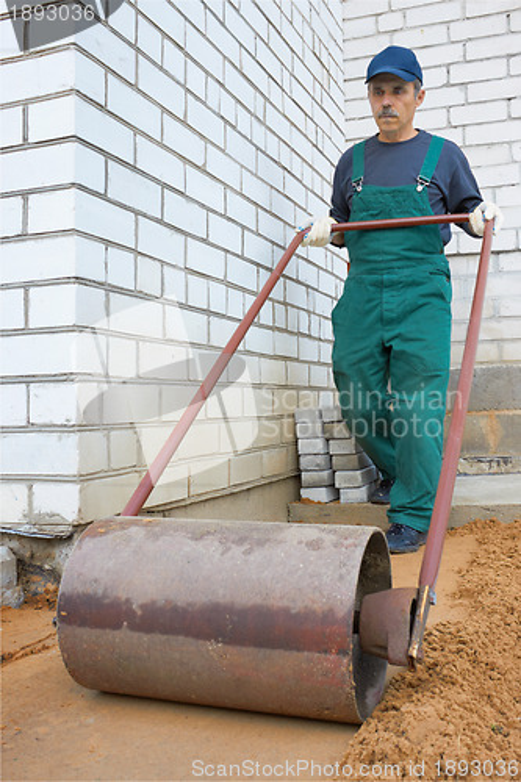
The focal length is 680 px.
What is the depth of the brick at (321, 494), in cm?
388.1
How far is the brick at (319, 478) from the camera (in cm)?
388.3
